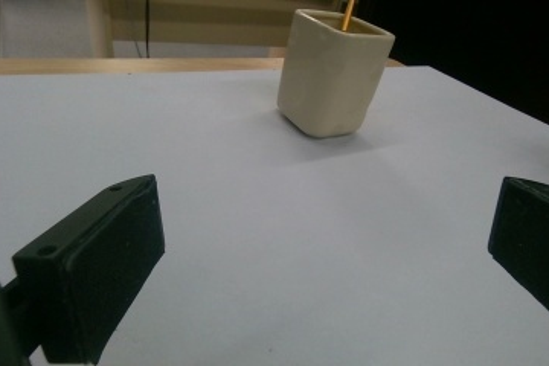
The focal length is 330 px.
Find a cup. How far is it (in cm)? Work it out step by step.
Pixel: (334, 72)
Endpoints: (319, 134), (342, 31)
Apparent size = sqrt((342 - 319)**2 + (134 - 31)**2) = 106 px
Physical size ~ 9.8 cm
Distance = focal length * physical size / apparent size = 330 * 9.8 / 106 = 30.5 cm
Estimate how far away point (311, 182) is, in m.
0.289
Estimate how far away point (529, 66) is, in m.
1.022
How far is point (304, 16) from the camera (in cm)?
30.4
